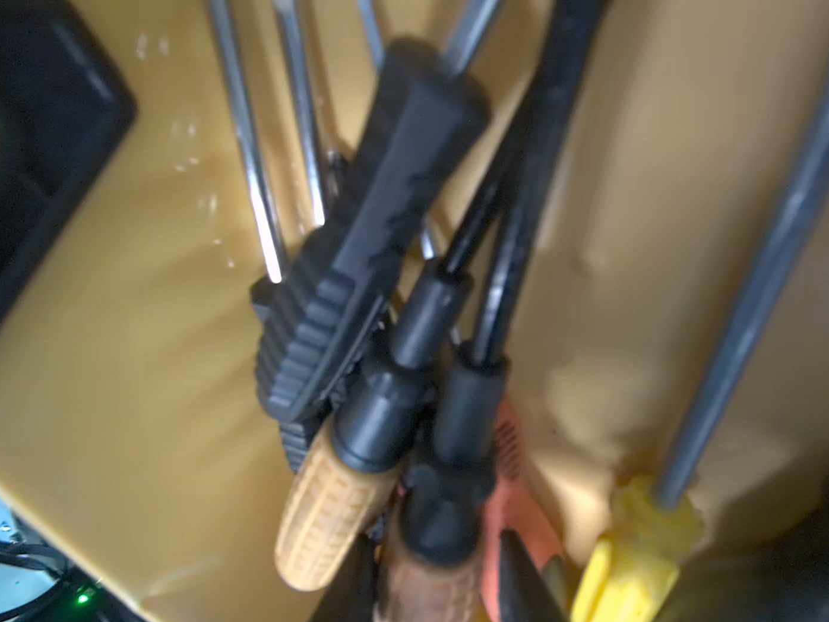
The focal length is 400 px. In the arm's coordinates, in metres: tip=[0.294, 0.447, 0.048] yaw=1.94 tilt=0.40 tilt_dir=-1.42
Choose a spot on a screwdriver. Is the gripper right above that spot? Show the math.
Screwdriver: at (427, 616)
Spot straight below the gripper: (423, 575)
Offset right in the image ≈ 0.006 m
Offset up in the image ≈ 0.004 m
Image right, in the arm's axes = (cos(yaw), sin(yaw)) = (cos(1.94), sin(1.94)) = (-0.361, 0.933)
Image up, in the arm's axes = (-sin(yaw), cos(yaw)) = (-0.933, -0.361)
Move = offset right × image right + offset up × image up = 0.006 × (-0.361, 0.933) + 0.004 × (-0.933, -0.361) = (-0.006, 0.004) m
New position = tip + move = (0.294, 0.447) + (-0.006, 0.004) = (0.288, 0.451) m
Distance to move = √((-0.006)² + 0.004²) = 0.007 m
Lined up (within 0.02 m)? 0.007 < 0.02, so yes
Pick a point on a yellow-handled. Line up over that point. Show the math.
Yellow-handled: at (625, 591)
Spot straight below the gripper: (423, 575)
Offset right in the image ≈ 0.045 m
Offset up in the image ≈ 0.000 m
Image right, in the arm's axes = (cos(yaw), sin(yaw)) = (cos(1.94), sin(1.94)) = (-0.361, 0.933)
Image up, in the arm's axes = (-sin(yaw), cos(yaw)) = (-0.933, -0.361)
Move = offset right × image right + offset up × image up = 0.045 × (-0.361, 0.933) + 0.000 × (-0.933, -0.361) = (-0.016, 0.042) m
New position = tip + move = (0.294, 0.447) + (-0.016, 0.042) = (0.278, 0.489) m
Distance to move = √((-0.016)² + 0.042²) = 0.045 m
Lined up already (within 0.02 m)? 0.045 ≥ 0.02, so no
